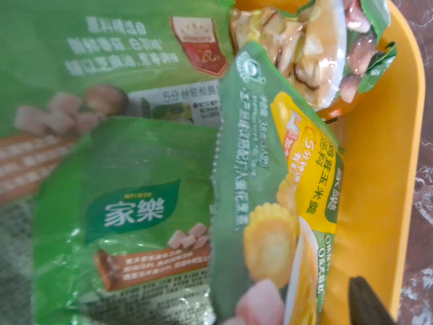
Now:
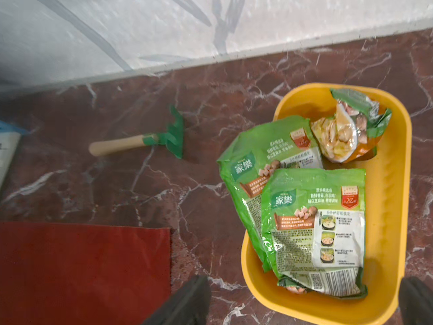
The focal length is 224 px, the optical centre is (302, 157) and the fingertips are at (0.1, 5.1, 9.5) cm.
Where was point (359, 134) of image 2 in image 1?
[348, 79]
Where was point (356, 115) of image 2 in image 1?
[361, 31]
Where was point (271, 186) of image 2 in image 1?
[89, 171]
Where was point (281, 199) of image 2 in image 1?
[129, 210]
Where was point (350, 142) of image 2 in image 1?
[324, 91]
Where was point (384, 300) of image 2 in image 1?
out of view
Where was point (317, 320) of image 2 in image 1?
out of view
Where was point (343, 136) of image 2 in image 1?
[311, 72]
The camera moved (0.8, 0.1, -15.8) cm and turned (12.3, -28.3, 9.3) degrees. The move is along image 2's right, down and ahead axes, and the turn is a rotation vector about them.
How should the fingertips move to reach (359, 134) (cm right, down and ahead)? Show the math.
Same point in image 1: (348, 79)
Lens distortion: small
With the camera's turn undone = (348, 79) rotated by (-12.3, 28.3, -9.3) degrees = (467, 101)
Shift in x = 467 - 359 = 108 px
Pixels from centre = 467 - 302 = 165 px
Depth = (focal length * move right - pixels from centre * move ahead) / shift = (224 * 0.8 - 165 * (-15.8)) / 108 = (179.2 - (-2607)) / 108 = 2786.2 / 108 = 25.8 cm
Right of the camera ~ 6.6 cm
Down from the camera ~ -2.5 cm
From the fingertips = (right, down, depth) - fingertips = (6.6, -2.5, 25.8) - (0.1, 5.1, 9.5) = (6.5, -7.6, 16.3) cm
Would the fingertips close on that exact spot? no
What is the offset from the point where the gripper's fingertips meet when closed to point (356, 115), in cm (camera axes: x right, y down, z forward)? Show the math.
Same point in image 1: (361, 31)
Lens distortion: small
With the camera's turn undone = (361, 31) rotated by (-12.3, 28.3, -9.3) degrees = (470, 46)
Shift in x = 470 - 356 = 114 px
Pixels from centre = 470 - 302 = 168 px
Depth = (focal length * move right - pixels from centre * move ahead) / shift = (224 * 0.8 - 168 * (-15.8)) / 114 = (179.2 - (-2654.4)) / 114 = 2833.6 / 114 = 24.9 cm
Right of the camera ~ 5.9 cm
Down from the camera ~ -4.4 cm
From the fingertips = (right, down, depth) - fingertips = (5.9, -4.4, 24.9) - (0.1, 5.1, 9.5) = (5.8, -9.5, 15.4) cm
Would the fingertips close on that exact spot? no
